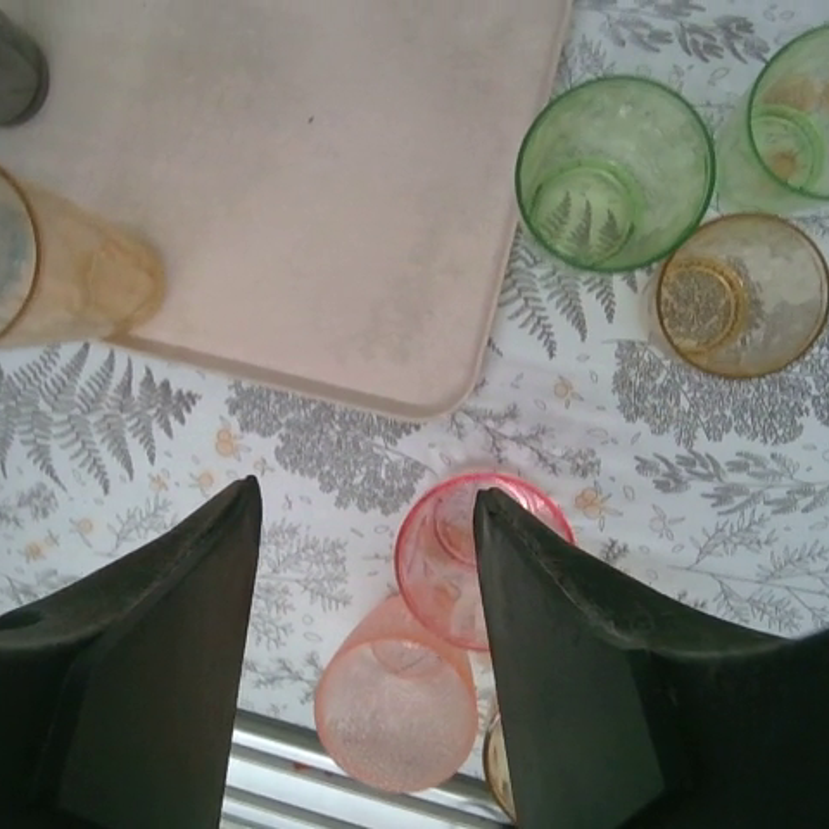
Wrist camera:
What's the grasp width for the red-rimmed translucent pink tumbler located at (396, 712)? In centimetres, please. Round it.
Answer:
Roughly 8 centimetres
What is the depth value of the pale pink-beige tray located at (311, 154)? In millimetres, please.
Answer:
Roughly 394 millimetres
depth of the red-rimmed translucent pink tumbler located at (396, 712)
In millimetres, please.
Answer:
Roughly 313 millimetres
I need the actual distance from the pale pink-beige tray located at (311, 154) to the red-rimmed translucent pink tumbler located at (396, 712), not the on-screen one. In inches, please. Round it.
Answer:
Roughly 12 inches
